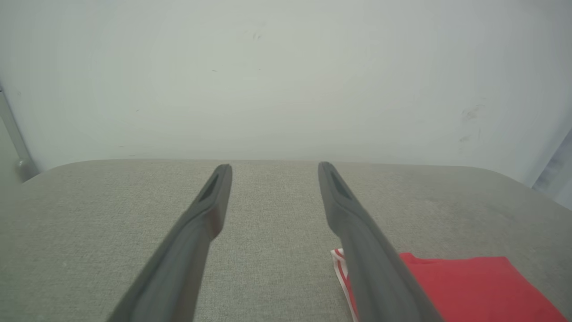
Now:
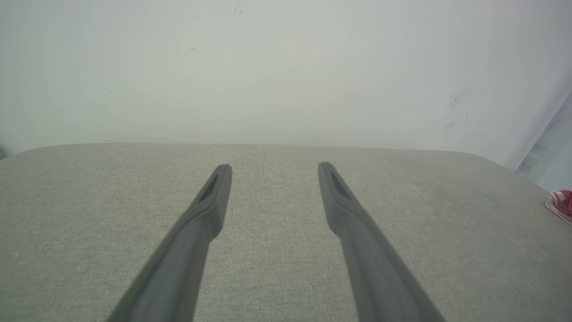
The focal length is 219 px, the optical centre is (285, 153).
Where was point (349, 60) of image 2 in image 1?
[362, 79]
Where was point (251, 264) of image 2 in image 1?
[279, 276]
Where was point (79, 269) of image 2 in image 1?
[123, 278]
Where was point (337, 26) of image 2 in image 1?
[350, 48]
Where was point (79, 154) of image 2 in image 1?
[112, 169]
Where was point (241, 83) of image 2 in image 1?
[258, 102]
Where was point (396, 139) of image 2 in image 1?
[409, 154]
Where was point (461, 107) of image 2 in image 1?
[474, 122]
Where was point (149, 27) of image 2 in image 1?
[176, 51]
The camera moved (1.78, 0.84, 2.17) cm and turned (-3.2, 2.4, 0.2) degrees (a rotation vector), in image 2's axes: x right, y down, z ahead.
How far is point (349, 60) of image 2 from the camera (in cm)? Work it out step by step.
Match in image 1: (362, 79)
Lens distortion: small
Without the rotation = (362, 79) rotated by (3.2, -2.4, -0.2) degrees = (353, 66)
Parallax in y = 66 − 60 = 6 px, too small to triangulate
Depth ≈ 60.5 cm
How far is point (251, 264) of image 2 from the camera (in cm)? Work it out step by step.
Match in image 1: (279, 276)
Lens distortion: small
Without the rotation = (279, 276) rotated by (3.2, -2.4, -0.2) degrees = (271, 261)
Parallax in x = 271 − 251 = 20 px
Pixels from centre = 271 − 285 = -14 px
Depth = (focal length × move right − pixels from centre × move ahead) ÷ parallax = (219 × 1.78 − (-14) × 2.17) ÷ 20 = (389.82 − (-30.38)) ÷ 20 = 420.2 ÷ 20 = 21.0 cm
